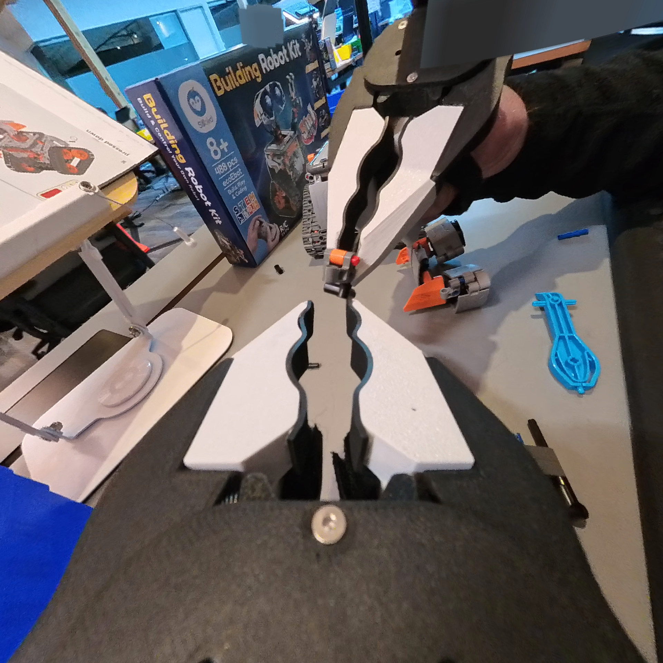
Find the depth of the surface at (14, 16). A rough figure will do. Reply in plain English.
Maybe 429 cm.
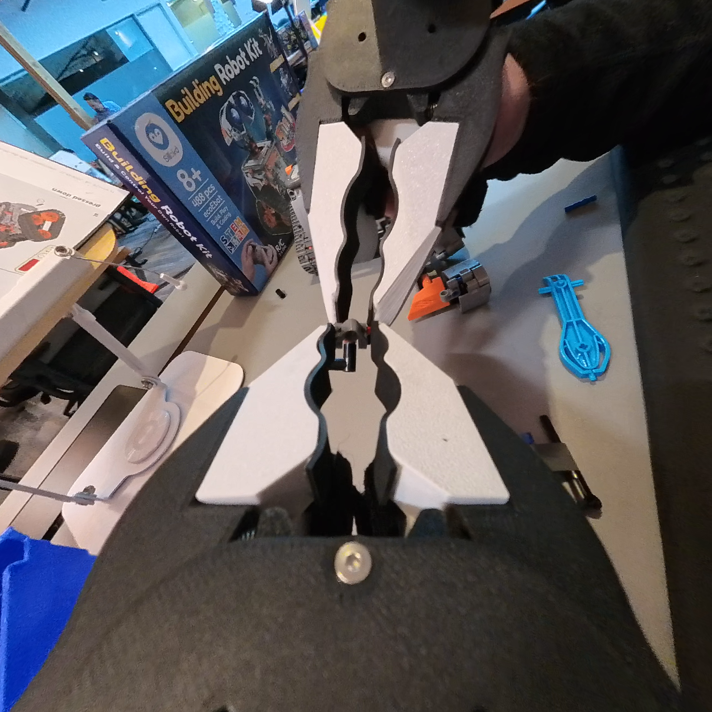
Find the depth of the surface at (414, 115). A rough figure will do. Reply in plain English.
Maybe 13 cm.
